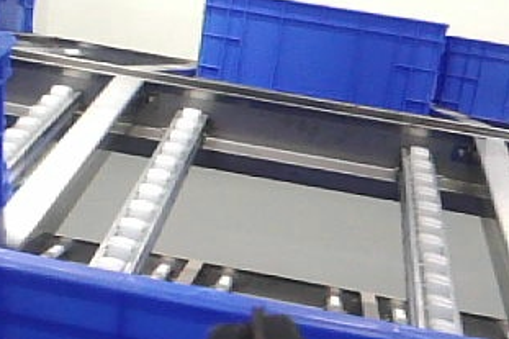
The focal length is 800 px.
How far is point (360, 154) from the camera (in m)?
1.075
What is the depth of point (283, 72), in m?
1.424
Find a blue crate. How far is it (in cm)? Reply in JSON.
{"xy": [262, 41], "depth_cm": 141.8}
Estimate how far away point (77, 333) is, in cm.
42.0
